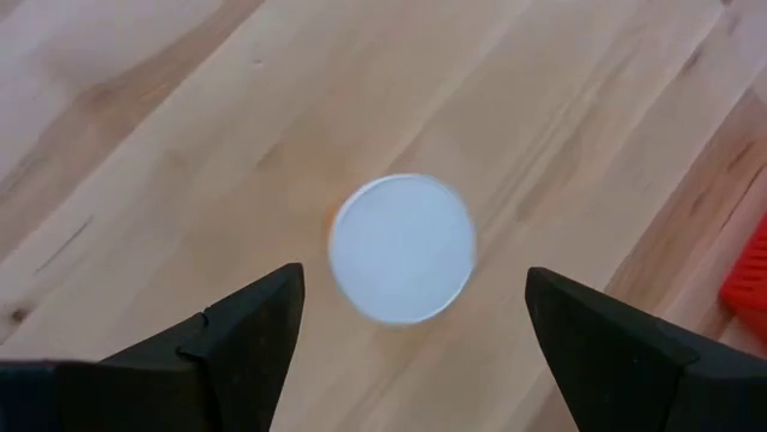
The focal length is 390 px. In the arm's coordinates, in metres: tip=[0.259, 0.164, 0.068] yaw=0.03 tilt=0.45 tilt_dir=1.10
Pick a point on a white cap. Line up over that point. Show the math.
White cap: at (400, 246)
Where the gripper would land: (413, 283)
Error right in the image ≈ -0.005 m
Error up in the image ≈ 0.011 m
Image right, in the arm's axes = (cos(yaw), sin(yaw)) = (cos(0.03), sin(0.03)) = (1.000, 0.030)
Image up, in the arm's axes = (-sin(yaw), cos(yaw)) = (-0.030, 1.000)
Move = error right · image right + error up · image up = -0.005 · (1.000, 0.030) + 0.011 · (-0.030, 1.000) = (-0.005, 0.011) m
Target = tip + move = (0.259, 0.164) + (-0.005, 0.011) = (0.254, 0.175) m
Length of the move = √((-0.005)² + 0.011²) = 0.012 m
Lined up before moving (within 0.02 m)? 0.012 < 0.02, so yes
